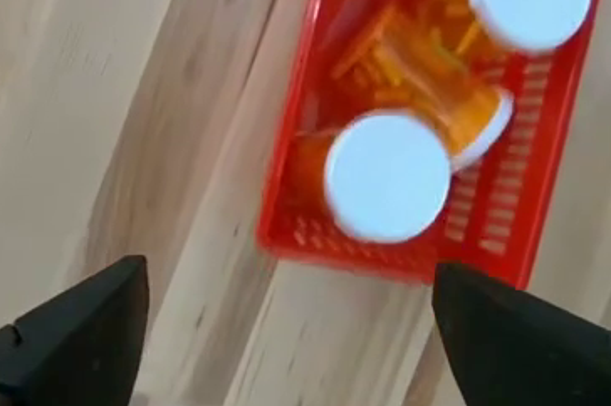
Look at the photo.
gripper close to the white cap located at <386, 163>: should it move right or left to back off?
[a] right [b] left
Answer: b
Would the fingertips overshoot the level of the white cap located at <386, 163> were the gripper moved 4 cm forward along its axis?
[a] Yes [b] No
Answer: b
